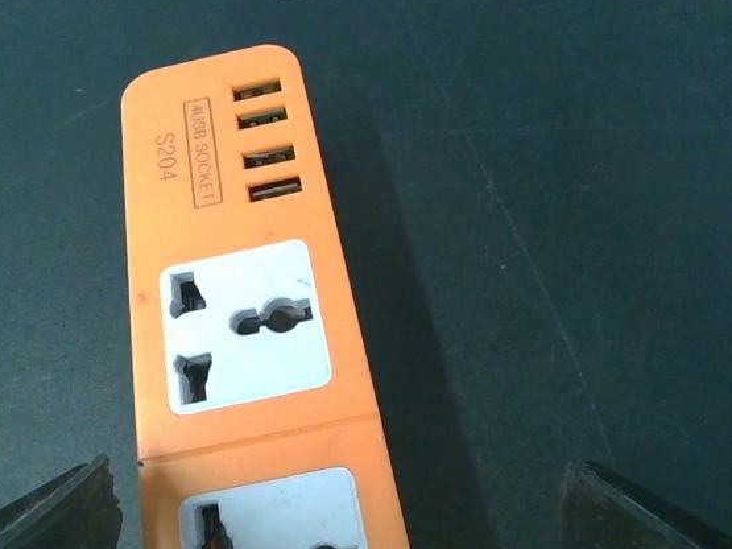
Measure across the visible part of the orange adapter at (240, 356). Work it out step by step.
Physical span ≈ 4.8 cm
Edges: (133, 381), (359, 330)
Apparent span = √((359 - 133)² + (381 - 330)²) = 232 px
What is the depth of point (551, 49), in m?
0.169
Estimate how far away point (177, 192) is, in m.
0.123
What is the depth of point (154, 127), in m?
0.131
